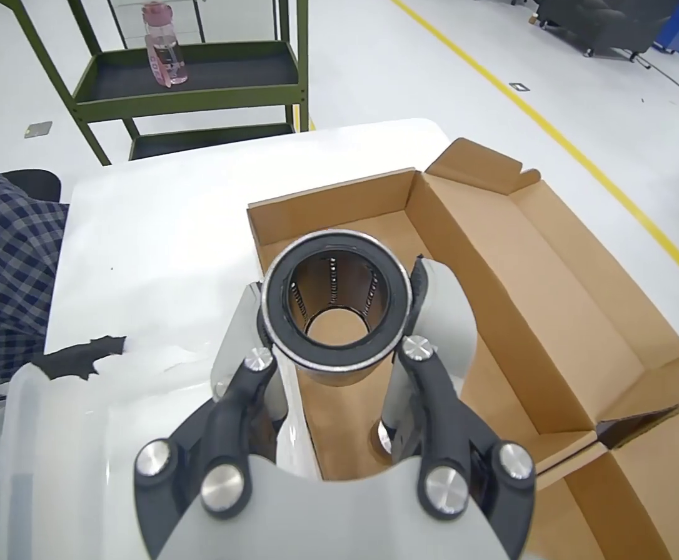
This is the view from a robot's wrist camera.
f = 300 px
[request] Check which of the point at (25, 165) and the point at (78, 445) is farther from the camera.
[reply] point at (25, 165)
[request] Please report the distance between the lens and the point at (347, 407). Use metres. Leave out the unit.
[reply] 0.28
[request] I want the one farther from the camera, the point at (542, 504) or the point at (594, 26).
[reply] point at (594, 26)
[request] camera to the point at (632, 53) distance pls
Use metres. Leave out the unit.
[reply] 2.24
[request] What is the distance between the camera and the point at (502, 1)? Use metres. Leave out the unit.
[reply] 2.85
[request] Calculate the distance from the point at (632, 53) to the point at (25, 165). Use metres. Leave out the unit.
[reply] 4.31
